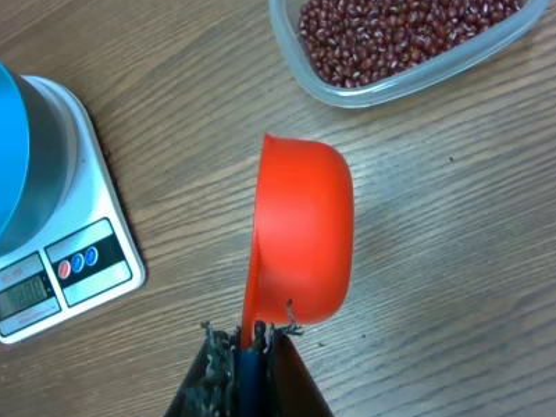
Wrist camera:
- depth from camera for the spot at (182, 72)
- 37.8 centimeters
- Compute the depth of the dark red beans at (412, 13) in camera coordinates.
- 28.8 centimeters
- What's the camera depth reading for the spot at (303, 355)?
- 33.9 centimeters
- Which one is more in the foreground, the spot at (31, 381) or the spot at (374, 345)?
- the spot at (374, 345)
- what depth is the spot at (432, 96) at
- 32.9 centimeters
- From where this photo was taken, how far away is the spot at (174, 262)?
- 36.9 centimeters
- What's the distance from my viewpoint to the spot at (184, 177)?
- 37.1 centimeters
